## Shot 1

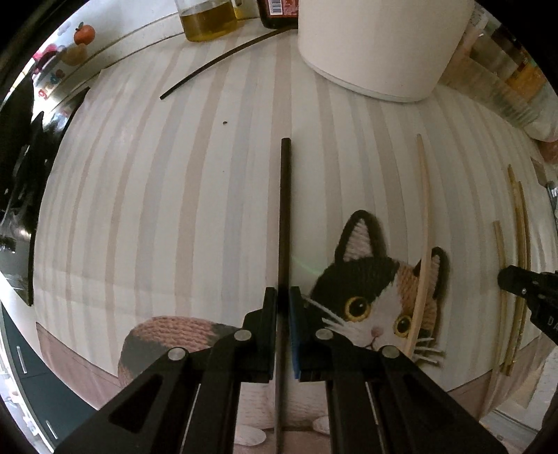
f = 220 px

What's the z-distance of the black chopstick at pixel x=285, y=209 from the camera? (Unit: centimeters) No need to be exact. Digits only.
14
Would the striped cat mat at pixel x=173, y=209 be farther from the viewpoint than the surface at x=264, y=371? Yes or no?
yes
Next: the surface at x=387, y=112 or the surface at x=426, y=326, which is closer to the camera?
surface at x=426, y=326
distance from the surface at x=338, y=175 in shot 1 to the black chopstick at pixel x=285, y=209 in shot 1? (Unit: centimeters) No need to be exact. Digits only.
5
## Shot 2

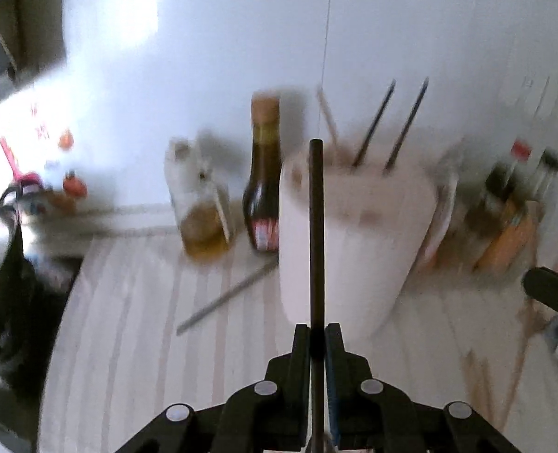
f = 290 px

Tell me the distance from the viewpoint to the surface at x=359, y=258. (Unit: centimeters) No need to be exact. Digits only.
22
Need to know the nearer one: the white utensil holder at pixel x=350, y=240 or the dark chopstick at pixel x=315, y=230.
dark chopstick
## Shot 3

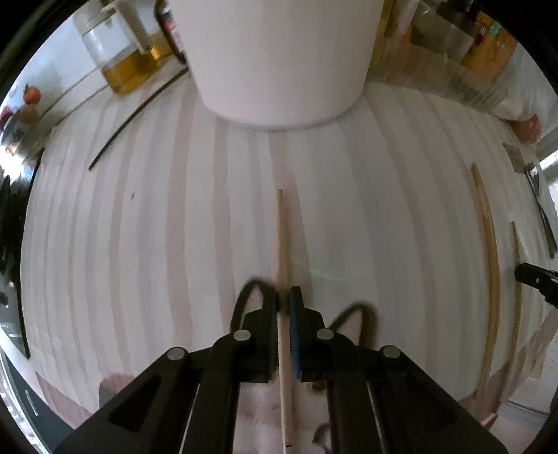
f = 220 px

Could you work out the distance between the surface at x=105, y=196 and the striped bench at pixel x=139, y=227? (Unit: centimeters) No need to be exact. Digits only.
7
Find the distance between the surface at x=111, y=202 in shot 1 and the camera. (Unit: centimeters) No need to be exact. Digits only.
15
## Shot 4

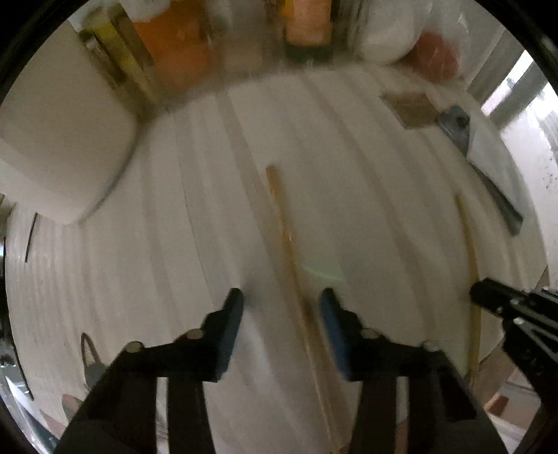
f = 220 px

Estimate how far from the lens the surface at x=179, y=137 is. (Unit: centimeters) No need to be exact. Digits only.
17
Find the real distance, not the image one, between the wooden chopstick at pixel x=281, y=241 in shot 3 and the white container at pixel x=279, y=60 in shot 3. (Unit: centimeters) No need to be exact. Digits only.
12
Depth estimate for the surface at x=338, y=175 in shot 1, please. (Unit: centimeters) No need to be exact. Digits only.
14
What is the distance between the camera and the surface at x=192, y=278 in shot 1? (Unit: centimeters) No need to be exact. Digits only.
14
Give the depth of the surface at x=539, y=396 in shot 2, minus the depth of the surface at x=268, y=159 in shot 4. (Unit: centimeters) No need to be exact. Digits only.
8
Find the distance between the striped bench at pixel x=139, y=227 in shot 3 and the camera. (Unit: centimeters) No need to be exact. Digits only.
15
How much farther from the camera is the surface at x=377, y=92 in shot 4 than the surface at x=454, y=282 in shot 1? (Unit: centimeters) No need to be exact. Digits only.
5
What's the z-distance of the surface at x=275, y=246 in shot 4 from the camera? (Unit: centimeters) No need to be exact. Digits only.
14
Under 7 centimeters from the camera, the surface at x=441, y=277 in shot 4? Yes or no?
no
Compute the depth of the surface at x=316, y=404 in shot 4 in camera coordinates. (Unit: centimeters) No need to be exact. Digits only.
12
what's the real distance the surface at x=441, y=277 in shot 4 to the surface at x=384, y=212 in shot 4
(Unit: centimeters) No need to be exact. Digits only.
7
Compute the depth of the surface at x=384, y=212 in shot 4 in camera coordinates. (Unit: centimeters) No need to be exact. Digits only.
15
